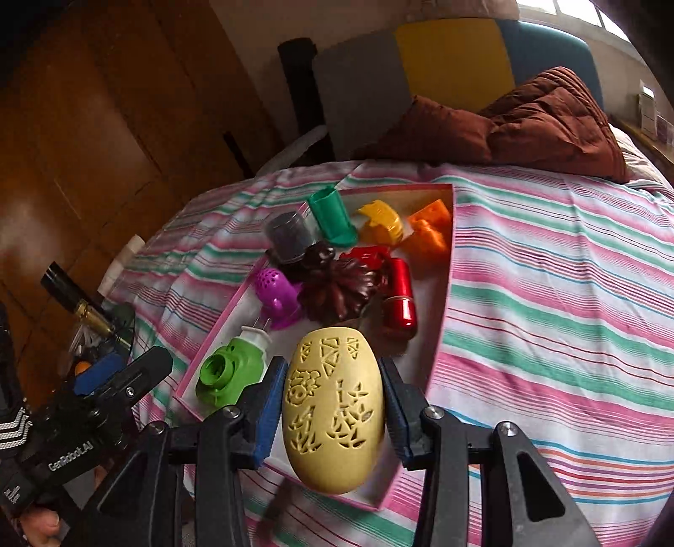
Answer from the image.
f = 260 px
Suppose a depth sensor's output is colored so far things are bright and near things are dark. Which of the red metal canister or the egg at 333,396 shows up darker? The egg.
Would the red metal canister need a longer hook than the egg at 333,396 to pull it in to the camera? Yes.
